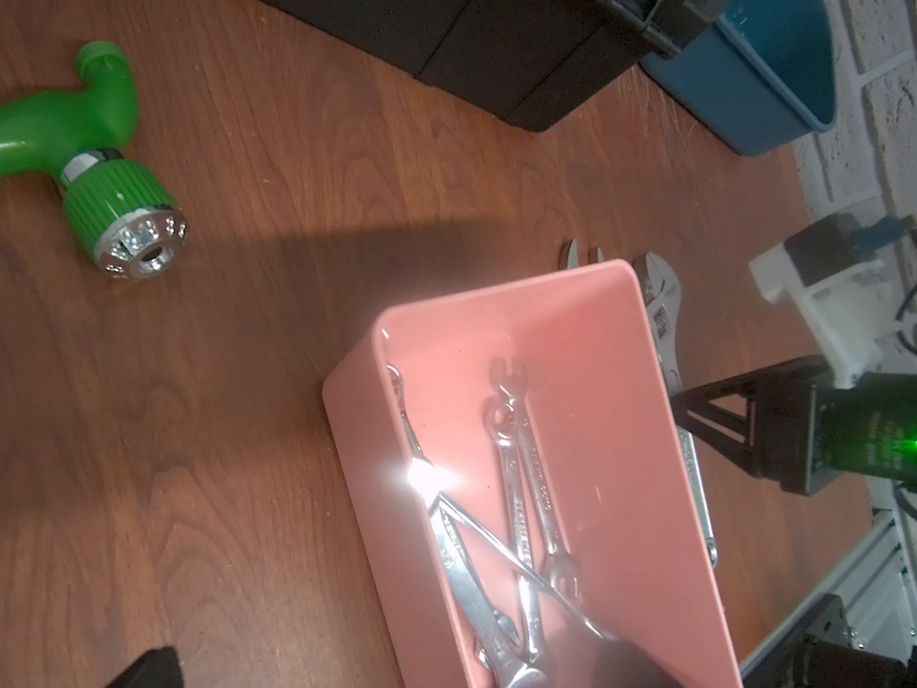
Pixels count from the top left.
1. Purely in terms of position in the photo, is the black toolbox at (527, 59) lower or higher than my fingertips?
higher
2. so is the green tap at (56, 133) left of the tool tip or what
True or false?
true
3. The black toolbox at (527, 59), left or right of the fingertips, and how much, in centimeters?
right: 7.7
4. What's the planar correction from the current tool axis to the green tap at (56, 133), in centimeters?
left: 12.5; up: 9.7
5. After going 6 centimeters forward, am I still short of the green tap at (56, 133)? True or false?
true
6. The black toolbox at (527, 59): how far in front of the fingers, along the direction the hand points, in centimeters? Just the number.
24.9
